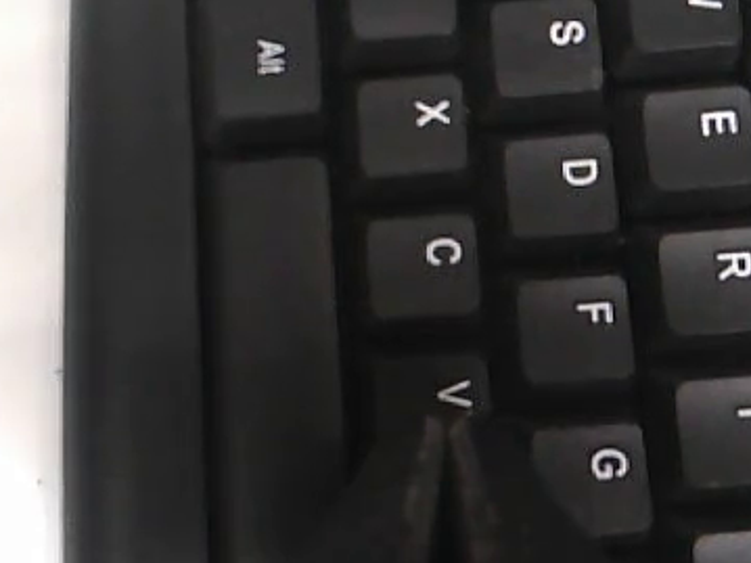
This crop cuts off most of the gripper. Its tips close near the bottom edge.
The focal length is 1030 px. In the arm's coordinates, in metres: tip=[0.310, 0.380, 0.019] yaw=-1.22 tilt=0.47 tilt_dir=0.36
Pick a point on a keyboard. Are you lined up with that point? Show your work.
Keyboard: at (649, 128)
Where the gripper would land: (442, 532)
Offset right in the image ≈ 0.027 m
Offset up in the image ≈ 0.053 m
Image right, in the arm's axes = (cos(yaw), sin(yaw)) = (cos(-1.22), sin(-1.22)) = (0.344, -0.939)
Image up, in the arm's axes = (-sin(yaw), cos(yaw)) = (0.939, 0.344)
Move = offset right * image right + offset up * image up = 0.027 * (0.344, -0.939) + 0.053 * (0.939, 0.344) = (0.059, -0.007) m
Goal = tip + move = (0.310, 0.380) + (0.059, -0.007) = (0.369, 0.373) m
Distance to move = sqrt(0.059^2 + (-0.007)^2) = 0.059 m
Lined up (within 0.02 m)? 0.059 >= 0.02, so no
